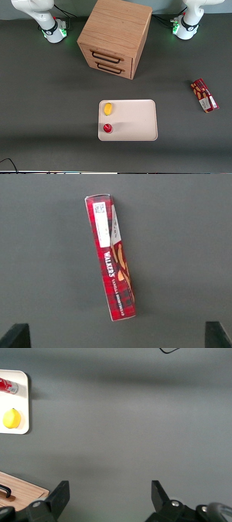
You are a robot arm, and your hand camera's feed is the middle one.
The depth at point (97, 178) is 569 mm.
The depth at the red cookie box at (113, 258) is 498 mm.
The depth at point (212, 197) is 566 mm.
The depth at point (70, 305) is 625 mm.
The depth at point (134, 222) is 584 mm.
The depth at point (150, 303) is 616 mm.
